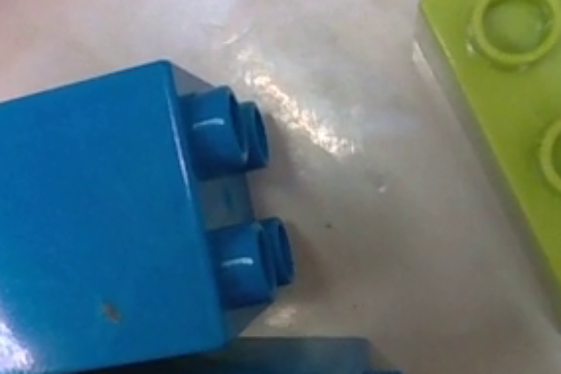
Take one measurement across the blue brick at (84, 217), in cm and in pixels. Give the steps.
Real size ≈ 3.1 cm
Endpoints: (59, 90), (114, 364)
Size in the image = sqrt((114 - 59)^2 + (364 - 90)^2) = 279 px
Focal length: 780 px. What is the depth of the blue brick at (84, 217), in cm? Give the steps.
Distance from the camera = focal length * real size / size in the image = 780 * 3.1 / 279 = 8.7 cm
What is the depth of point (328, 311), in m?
0.111
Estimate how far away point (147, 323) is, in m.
0.085
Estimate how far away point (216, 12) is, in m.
0.114
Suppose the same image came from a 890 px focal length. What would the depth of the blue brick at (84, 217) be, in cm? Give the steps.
Distance from the camera = focal length * real size / size in the image = 890 * 3.1 / 279 = 9.9 cm
